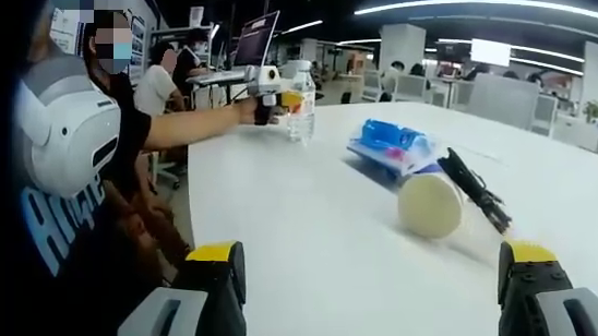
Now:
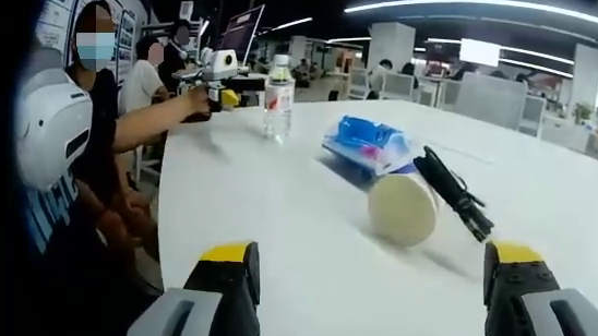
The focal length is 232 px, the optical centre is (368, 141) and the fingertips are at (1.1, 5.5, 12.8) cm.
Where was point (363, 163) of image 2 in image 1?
[389, 164]
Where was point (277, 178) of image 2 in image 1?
[306, 179]
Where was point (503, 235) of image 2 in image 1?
[518, 233]
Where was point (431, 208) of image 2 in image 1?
[457, 204]
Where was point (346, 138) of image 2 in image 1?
[370, 140]
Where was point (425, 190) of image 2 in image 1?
[451, 188]
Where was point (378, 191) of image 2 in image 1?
[406, 190]
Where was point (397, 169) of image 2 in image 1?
[421, 169]
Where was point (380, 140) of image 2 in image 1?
[404, 142]
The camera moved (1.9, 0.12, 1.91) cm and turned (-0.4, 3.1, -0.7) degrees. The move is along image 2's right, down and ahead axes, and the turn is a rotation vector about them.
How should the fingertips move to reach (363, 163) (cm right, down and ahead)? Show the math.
Match in image 1: (389, 164)
Lens distortion: small
Without the rotation = (389, 164) rotated by (0.4, -3.1, 0.7) degrees = (376, 162)
Shift in x = 376 - 363 = 13 px
Pixels from centre = 376 - 368 = 8 px
Depth = (focal length * move right - pixels from centre * move ahead) / shift = (232 * 1.9 - 8 * 1.91) / 13 = (440.8 - 15.28) / 13 = 425.52 / 13 = 32.7 cm
Right of the camera ~ -0.6 cm
Down from the camera ~ 3.0 cm
From the fingertips = (right, down, depth) - fingertips = (-0.6, 3.0, 32.7) - (1.1, 5.5, 12.8) = (-1.7, -2.5, 19.9) cm
Between the fingers? no
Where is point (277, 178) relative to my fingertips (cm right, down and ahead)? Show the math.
Match in image 1: (306, 179)
Lens distortion: too large to triangulate
Estimated depth ~ 32.0 cm
Right of the camera ~ -13.3 cm
Down from the camera ~ 5.4 cm
From the fingertips = (right, down, depth) - fingertips = (-13.3, 5.4, 32.0) - (1.1, 5.5, 12.8) = (-14.4, -0.1, 19.2) cm
Between the fingers? no
